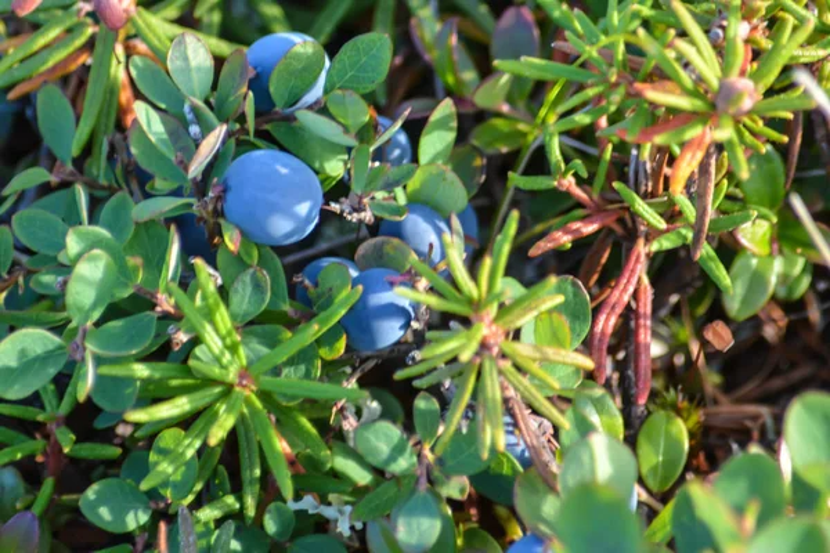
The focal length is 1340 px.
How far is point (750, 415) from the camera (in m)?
0.155
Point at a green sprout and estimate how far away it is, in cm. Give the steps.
Pixel: (227, 391)
Edge pixels: (141, 483), (357, 286)
Span in pixels = sqrt((357 - 141)^2 + (483 - 286)^2) = 292 px
Physical span ≈ 2.6 cm
Distance from the camera = focal length * physical span / span in pixels = 1340 * 2.6 / 292 = 11.9 cm
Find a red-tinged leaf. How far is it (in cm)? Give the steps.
Pixel: (573, 231)
Edge pixels: (527, 253), (621, 212)
Span in pixels = sqrt((621 - 527)^2 + (253 - 212)^2) = 103 px
Physical span ≈ 1.1 cm
Distance from the camera = focal length * physical span / span in pixels = 1340 * 1.1 / 103 = 14.3 cm
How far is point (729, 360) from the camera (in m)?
0.163
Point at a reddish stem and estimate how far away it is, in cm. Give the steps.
Pixel: (614, 310)
Edge pixels: (594, 378), (641, 238)
Span in pixels = sqrt((641 - 594)^2 + (378 - 238)^2) = 148 px
Physical span ≈ 1.5 cm
Distance from the camera = focal length * physical span / span in pixels = 1340 * 1.5 / 148 = 13.6 cm
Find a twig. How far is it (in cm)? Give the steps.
Pixel: (531, 438)
Edge pixels: (502, 380), (556, 491)
Span in pixels = sqrt((556 - 502)^2 + (491 - 380)^2) = 123 px
Physical span ≈ 1.1 cm
Distance from the camera = focal length * physical span / span in pixels = 1340 * 1.1 / 123 = 12.0 cm
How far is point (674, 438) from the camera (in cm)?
13.3
